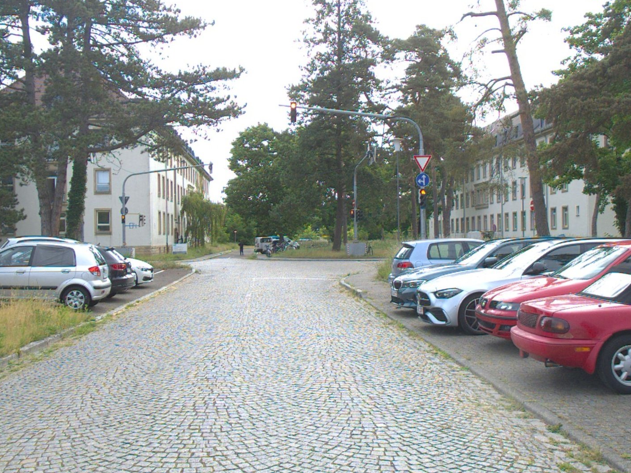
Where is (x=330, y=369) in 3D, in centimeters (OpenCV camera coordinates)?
(17, 149, 852)

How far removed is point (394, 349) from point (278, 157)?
63.7 meters

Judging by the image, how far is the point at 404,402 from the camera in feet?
22.6

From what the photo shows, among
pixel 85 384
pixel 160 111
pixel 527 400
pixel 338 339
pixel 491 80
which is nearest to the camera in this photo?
pixel 527 400

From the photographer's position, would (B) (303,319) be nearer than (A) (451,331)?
No

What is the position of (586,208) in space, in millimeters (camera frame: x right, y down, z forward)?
(25147, -2441, 67477)

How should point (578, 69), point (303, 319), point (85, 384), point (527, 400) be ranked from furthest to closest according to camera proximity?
1. point (578, 69)
2. point (303, 319)
3. point (85, 384)
4. point (527, 400)

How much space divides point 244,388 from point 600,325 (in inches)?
142

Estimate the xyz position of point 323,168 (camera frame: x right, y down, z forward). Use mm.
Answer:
(646, -5291, 59120)

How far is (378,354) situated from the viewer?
31.8 feet

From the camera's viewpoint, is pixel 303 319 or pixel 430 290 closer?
pixel 430 290

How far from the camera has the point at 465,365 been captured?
9180 millimetres

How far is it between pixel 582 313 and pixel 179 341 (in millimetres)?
6003

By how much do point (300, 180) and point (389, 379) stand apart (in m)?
52.5

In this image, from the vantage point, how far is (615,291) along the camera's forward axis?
26.2 ft

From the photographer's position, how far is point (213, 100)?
1379 inches

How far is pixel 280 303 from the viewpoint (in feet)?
56.8

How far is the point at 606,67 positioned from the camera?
59.9ft

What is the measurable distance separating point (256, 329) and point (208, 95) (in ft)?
86.1

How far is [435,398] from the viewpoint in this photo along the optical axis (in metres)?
7.12

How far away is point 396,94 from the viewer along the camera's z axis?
5524 centimetres

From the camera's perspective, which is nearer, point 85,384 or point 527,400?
point 527,400

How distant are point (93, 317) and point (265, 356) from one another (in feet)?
21.5
